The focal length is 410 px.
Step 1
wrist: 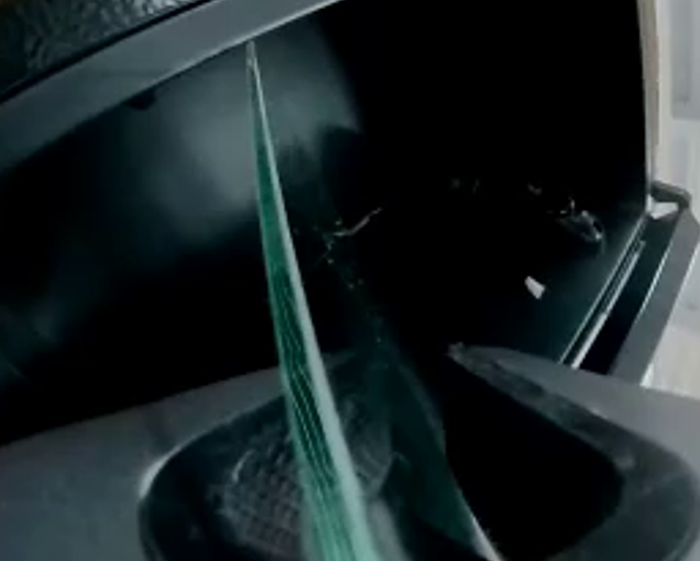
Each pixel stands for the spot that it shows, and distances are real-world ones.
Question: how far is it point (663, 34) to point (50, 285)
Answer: 210.2 cm

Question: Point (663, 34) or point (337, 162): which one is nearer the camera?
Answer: Point (337, 162)

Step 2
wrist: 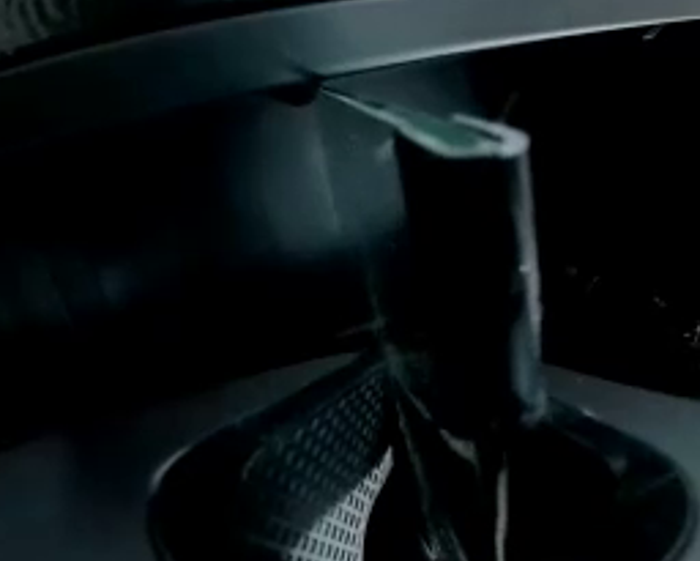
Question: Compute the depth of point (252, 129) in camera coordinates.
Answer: 36.1 cm

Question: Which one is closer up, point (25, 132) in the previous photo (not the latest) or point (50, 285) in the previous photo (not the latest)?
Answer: Point (25, 132) in the previous photo (not the latest)

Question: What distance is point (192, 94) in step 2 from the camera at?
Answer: 6.2 cm

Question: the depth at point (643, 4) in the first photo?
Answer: 24.7 cm

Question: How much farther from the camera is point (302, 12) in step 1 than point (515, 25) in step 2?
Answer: 2.9 cm

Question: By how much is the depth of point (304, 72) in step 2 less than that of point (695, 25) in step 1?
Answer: 125.1 cm

